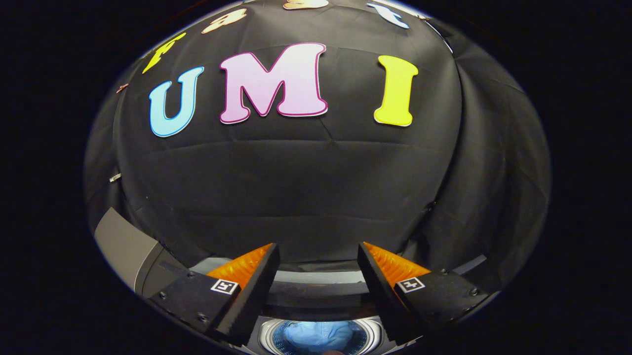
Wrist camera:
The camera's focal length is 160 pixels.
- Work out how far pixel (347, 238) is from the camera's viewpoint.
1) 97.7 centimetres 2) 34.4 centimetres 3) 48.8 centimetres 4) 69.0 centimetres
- 4
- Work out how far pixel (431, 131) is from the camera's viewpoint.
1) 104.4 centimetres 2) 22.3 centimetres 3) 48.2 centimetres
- 3
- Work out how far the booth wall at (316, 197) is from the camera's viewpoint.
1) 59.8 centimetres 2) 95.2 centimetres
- 1
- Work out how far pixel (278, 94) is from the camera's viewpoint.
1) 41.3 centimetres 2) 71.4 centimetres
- 1
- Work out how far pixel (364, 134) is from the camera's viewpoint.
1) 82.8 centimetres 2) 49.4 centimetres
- 2
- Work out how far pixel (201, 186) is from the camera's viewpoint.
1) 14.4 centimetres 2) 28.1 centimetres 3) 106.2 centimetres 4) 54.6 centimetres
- 4
